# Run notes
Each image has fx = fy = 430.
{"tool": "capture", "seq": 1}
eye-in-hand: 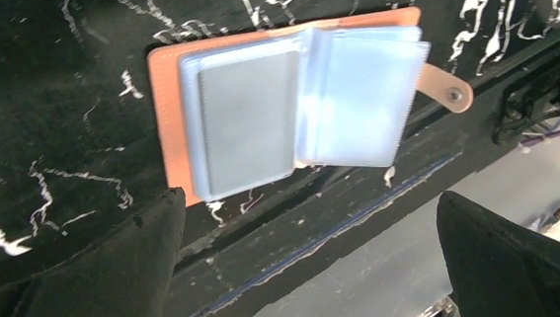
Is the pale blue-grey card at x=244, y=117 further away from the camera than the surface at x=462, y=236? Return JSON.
{"result": true}
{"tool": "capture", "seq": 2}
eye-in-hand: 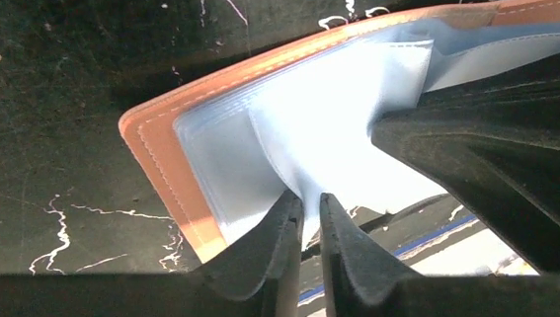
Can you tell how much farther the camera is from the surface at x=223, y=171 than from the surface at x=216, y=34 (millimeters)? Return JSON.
{"result_mm": 30}
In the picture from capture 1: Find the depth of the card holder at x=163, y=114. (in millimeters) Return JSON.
{"result_mm": 212}
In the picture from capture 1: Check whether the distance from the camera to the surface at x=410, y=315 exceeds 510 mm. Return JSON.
{"result": true}
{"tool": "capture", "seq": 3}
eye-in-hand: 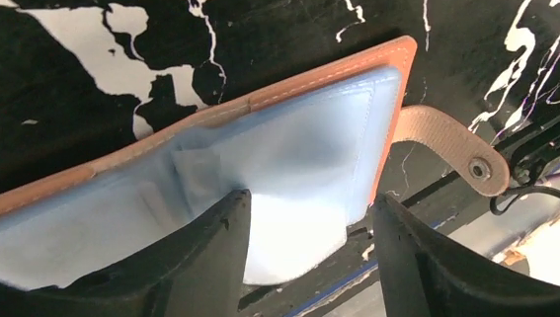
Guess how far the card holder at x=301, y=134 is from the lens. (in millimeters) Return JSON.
{"result_mm": 133}
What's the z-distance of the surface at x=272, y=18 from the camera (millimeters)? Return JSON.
{"result_mm": 104}
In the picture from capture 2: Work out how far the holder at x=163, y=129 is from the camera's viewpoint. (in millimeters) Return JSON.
{"result_mm": 105}
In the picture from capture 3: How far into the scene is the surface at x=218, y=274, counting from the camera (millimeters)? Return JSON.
{"result_mm": 104}
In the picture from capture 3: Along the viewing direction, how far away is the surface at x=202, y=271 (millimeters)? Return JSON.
{"result_mm": 89}
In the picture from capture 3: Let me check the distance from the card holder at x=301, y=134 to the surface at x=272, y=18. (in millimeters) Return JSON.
{"result_mm": 40}
